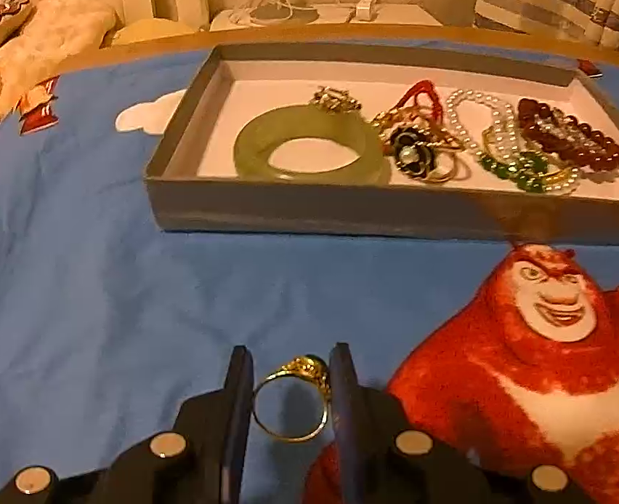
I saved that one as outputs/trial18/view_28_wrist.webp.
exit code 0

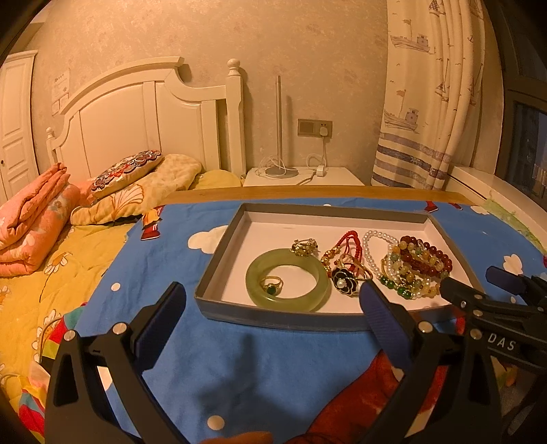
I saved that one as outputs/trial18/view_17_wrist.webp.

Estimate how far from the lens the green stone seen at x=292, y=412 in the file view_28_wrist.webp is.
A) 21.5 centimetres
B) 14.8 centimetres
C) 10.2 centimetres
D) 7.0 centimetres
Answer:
B
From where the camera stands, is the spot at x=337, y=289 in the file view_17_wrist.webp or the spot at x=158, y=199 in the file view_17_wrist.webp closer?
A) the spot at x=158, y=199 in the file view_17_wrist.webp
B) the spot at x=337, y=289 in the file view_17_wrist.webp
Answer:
B
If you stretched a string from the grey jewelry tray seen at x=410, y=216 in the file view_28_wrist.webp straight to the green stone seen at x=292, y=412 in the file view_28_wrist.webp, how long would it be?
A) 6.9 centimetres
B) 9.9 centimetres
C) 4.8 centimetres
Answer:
B
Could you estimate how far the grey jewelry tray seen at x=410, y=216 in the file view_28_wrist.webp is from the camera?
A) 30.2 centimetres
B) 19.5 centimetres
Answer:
B
